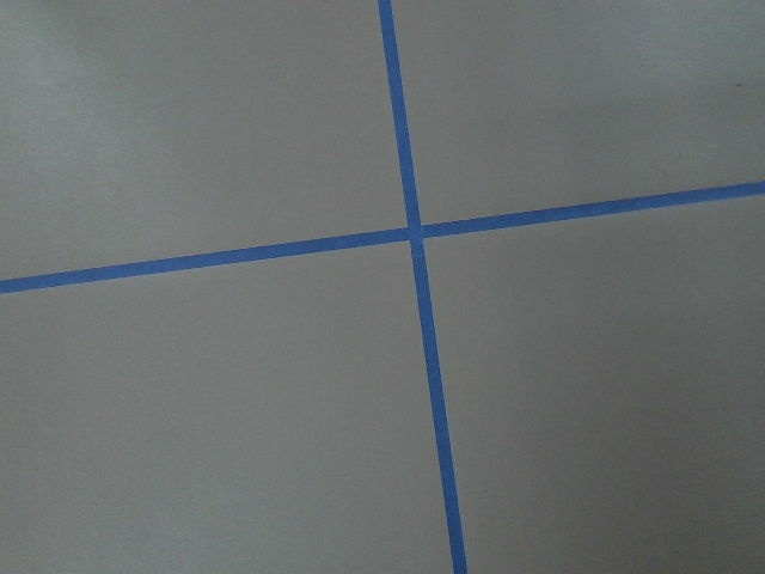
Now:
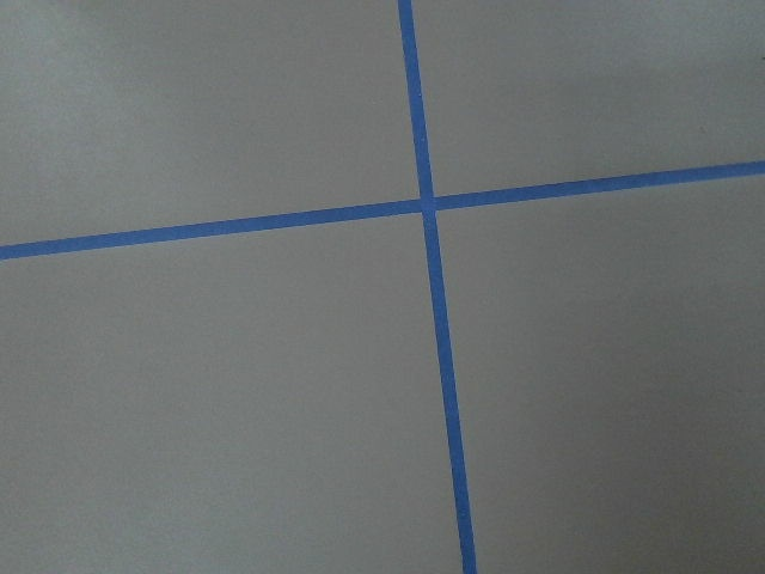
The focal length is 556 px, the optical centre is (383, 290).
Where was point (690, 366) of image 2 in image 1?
[673, 385]
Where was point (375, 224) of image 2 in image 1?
[365, 252]
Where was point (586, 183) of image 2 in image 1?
[568, 209]
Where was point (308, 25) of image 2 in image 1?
[297, 62]
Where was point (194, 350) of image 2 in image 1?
[190, 379]
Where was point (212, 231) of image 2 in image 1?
[206, 262]
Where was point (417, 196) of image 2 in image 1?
[405, 225]
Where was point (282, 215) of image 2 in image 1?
[274, 246]
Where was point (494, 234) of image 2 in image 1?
[480, 261]
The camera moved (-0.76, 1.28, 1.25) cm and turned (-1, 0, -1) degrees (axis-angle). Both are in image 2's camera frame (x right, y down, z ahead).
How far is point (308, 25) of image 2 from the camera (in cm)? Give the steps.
In image 1: (297, 62)
Lens distortion: small
Corrected for the turn = (297, 62) rotated by (1, 0, 1) degrees = (300, 49)
Shift in y = 49 - 25 = 24 px
Pixels from centre = 49 - 290 = -241 px
Depth = (focal length * move down - pixels from centre * move ahead) / shift = (556 * 1.28 - (-241) * 1.25) / 24 = (711.68 - (-301.25)) / 24 = 1012.93 / 24 = 42.2 cm
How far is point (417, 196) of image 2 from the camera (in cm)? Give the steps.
In image 1: (405, 225)
Lens distortion: small
Corrected for the turn = (405, 225) rotated by (1, 0, 1) degrees = (406, 216)
Shift in y = 216 - 196 = 20 px
Pixels from centre = 216 - 290 = -74 px
Depth = (focal length * move down - pixels from centre * move ahead) / shift = (556 * 1.28 - (-74) * 1.25) / 20 = (711.68 - (-92.5)) / 20 = 804.18 / 20 = 40.2 cm
